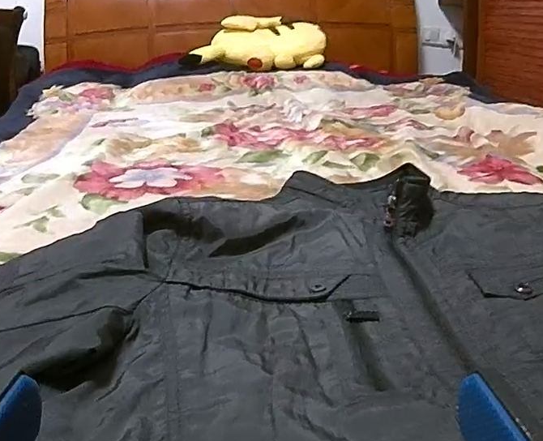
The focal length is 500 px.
Can you tell if pixel (135, 63) is closer to the camera than pixel (217, 234)?
=> No
Next, the distance between pixel (143, 14) and pixel (49, 389). Give it in m. Just the number.
=> 1.68
I'm wondering how far pixel (11, 67) is from pixel (135, 63). Give it in m. Just the number.
=> 0.47
